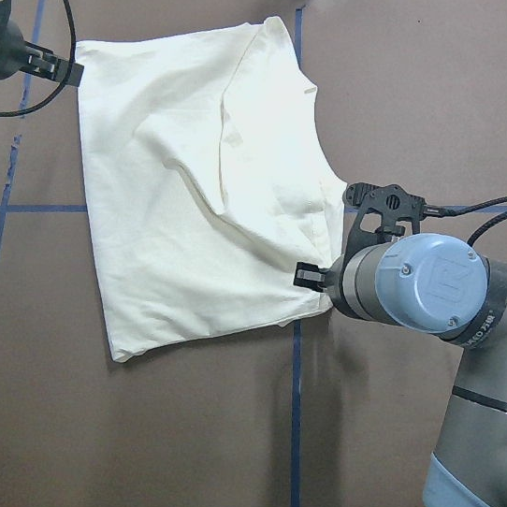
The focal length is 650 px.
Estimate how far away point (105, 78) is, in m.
0.947
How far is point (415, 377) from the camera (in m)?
0.819
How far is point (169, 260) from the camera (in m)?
0.845
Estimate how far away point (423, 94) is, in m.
0.972
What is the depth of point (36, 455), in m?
0.780
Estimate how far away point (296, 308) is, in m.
0.824
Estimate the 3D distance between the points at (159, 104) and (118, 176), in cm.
12.8
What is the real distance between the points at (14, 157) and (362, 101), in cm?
50.6
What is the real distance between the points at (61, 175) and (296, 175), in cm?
32.9
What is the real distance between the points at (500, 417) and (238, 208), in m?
0.465
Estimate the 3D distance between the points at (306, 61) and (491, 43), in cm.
28.7
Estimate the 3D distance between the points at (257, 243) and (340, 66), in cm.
31.8
